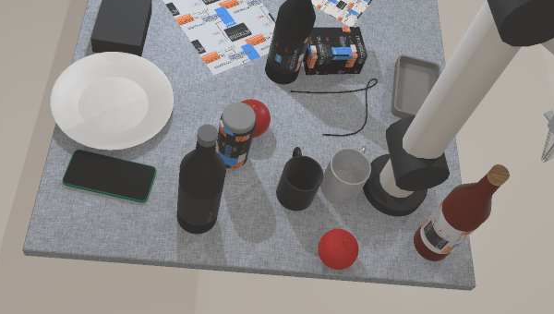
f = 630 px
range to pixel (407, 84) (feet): 4.7
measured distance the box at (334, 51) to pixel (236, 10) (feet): 0.9
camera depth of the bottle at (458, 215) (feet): 3.5
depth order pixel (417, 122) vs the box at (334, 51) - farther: box at (334, 51)
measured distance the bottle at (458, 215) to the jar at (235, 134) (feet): 1.4
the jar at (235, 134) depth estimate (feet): 3.7
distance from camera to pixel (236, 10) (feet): 4.8
